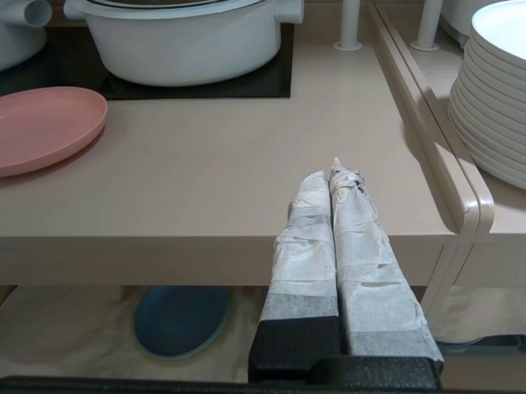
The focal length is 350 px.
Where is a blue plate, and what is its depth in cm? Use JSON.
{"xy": [180, 320], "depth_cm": 66.3}
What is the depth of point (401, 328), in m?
0.07
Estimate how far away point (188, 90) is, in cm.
50.9
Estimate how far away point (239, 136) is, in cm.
42.5
